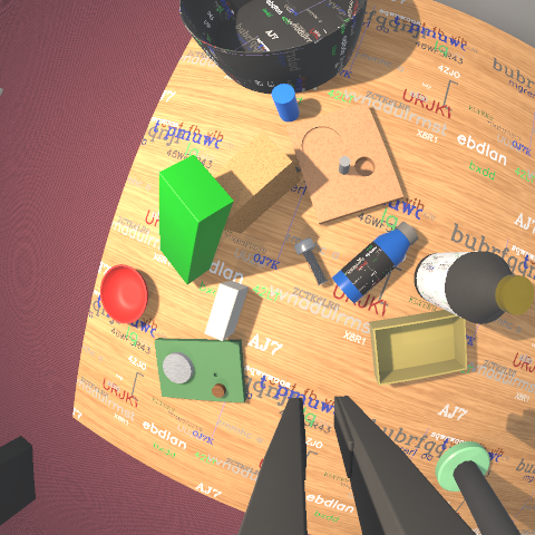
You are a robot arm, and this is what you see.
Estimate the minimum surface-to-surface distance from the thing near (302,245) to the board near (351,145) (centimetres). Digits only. 2.1
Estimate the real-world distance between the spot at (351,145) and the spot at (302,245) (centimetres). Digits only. 14.7
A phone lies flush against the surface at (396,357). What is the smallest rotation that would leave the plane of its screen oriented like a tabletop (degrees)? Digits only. 0
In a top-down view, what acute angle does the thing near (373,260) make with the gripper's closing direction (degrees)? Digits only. 40
